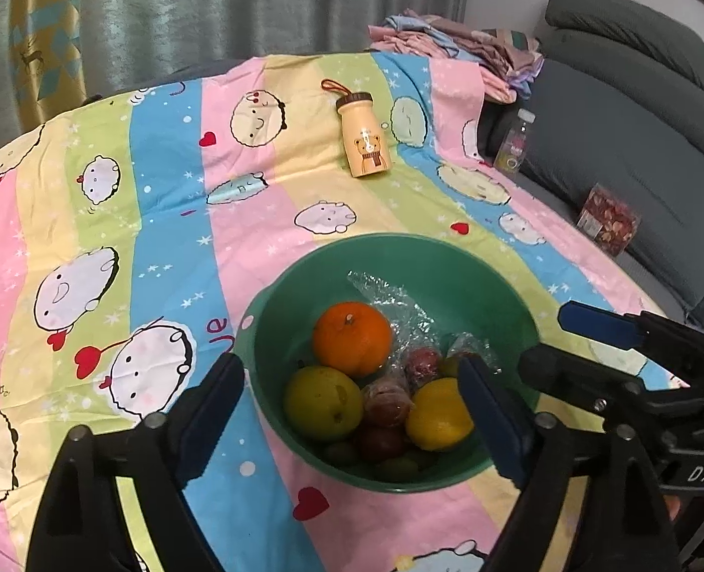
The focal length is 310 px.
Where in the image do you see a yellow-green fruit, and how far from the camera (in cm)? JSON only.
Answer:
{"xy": [323, 402], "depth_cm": 18.9}

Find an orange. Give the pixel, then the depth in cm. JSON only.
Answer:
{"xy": [352, 337], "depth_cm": 23.0}

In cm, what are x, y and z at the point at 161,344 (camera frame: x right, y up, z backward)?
(-19.1, -6.0, -26.1)

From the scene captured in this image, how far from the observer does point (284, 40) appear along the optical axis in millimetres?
701

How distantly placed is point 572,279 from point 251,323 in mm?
425

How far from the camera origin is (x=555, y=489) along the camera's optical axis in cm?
4.4

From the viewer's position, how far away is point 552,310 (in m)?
0.321

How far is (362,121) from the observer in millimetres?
440

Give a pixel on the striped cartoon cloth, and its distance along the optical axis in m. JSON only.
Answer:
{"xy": [103, 198], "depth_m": 0.355}

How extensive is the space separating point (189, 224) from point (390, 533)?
0.437 meters

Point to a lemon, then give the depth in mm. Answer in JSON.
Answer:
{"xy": [440, 413], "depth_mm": 188}

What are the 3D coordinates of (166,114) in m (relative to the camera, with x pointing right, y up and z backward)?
(-0.291, 0.264, -0.360)

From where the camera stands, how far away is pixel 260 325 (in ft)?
0.668

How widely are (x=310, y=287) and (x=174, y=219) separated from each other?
29.7cm

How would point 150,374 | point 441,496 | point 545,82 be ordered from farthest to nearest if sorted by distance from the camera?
point 545,82 > point 150,374 > point 441,496

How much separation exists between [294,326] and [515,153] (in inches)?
24.81

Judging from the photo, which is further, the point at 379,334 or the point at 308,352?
the point at 308,352

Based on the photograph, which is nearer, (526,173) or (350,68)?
(350,68)

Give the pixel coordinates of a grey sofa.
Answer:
(629, 148)

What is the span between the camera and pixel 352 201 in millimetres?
432

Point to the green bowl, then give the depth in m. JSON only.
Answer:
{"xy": [303, 293], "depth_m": 0.247}

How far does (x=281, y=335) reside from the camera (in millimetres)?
232

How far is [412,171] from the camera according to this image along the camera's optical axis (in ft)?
1.727
